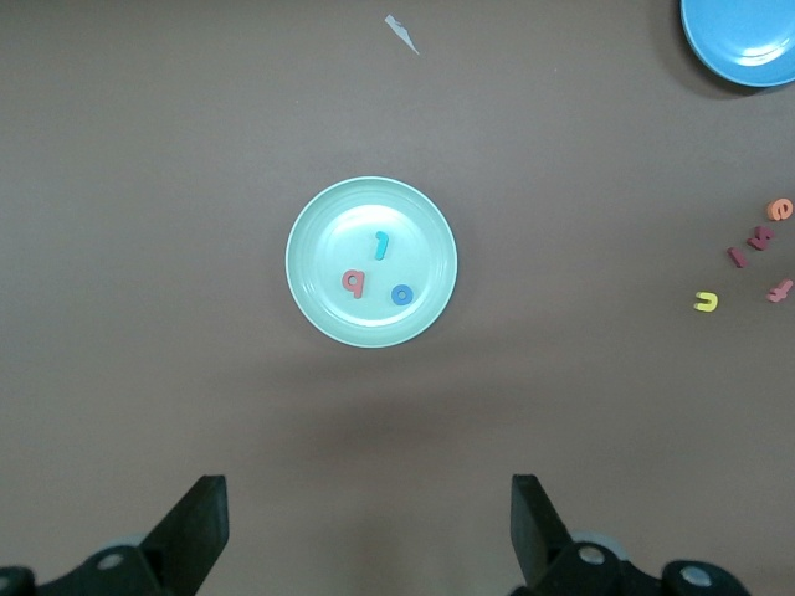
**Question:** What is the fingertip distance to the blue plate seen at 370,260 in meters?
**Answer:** 0.427

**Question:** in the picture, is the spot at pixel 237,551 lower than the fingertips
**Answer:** yes

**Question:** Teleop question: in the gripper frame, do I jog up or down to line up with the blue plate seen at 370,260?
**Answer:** up

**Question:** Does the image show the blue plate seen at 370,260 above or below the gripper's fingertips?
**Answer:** above

